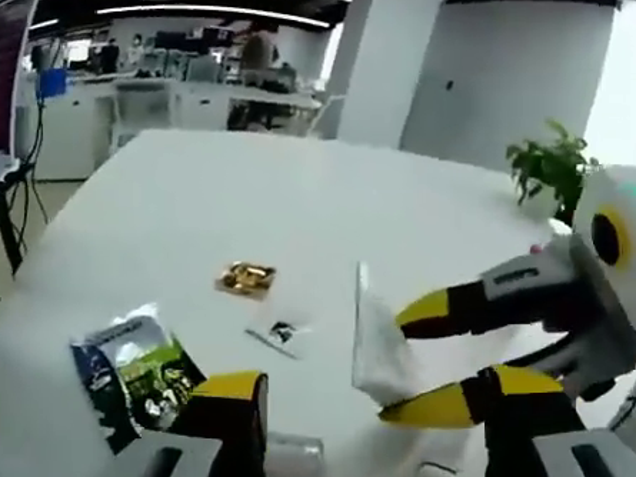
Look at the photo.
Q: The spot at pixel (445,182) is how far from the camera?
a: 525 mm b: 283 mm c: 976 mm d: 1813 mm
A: c
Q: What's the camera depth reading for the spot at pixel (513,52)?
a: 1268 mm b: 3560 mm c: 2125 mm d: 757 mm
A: c
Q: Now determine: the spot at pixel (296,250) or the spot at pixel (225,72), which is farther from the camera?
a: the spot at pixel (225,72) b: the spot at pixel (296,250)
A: a
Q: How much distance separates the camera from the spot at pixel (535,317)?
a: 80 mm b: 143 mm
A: b
